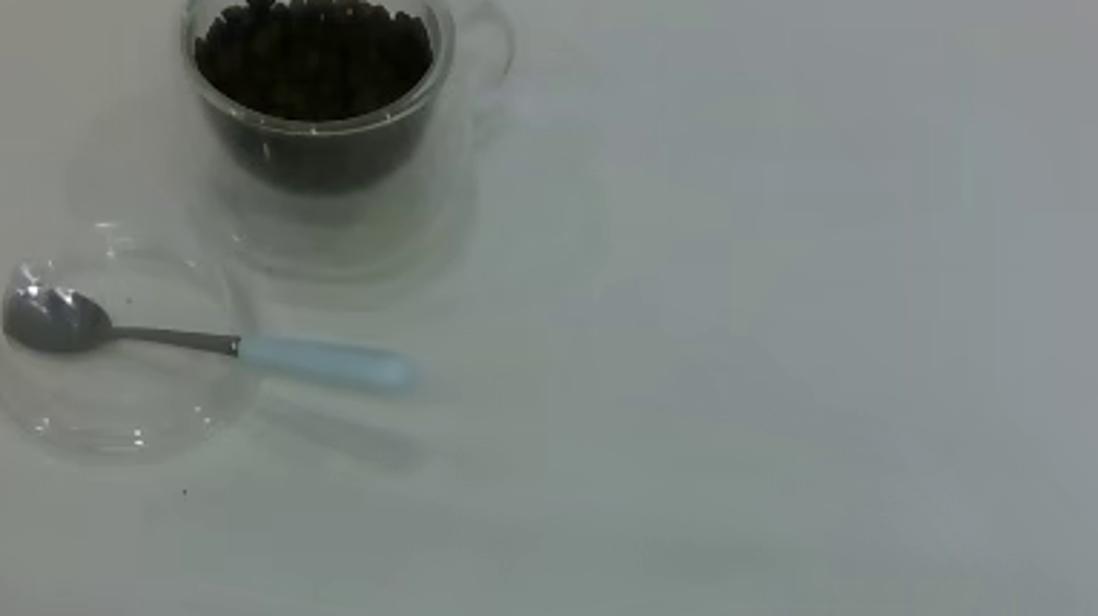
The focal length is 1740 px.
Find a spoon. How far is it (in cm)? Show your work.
Pixel: (61, 319)
Edges: (5, 303), (391, 392)
Size in pixels = sqrt((391 - 5)**2 + (392 - 303)**2) = 396 px
True size ~ 12.7 cm
Distance = focal length * true size / size in pixels = 1740 * 12.7 / 396 = 55.8 cm
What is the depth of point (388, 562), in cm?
53.3
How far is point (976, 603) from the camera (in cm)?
53.7
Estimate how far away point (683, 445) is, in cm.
56.2
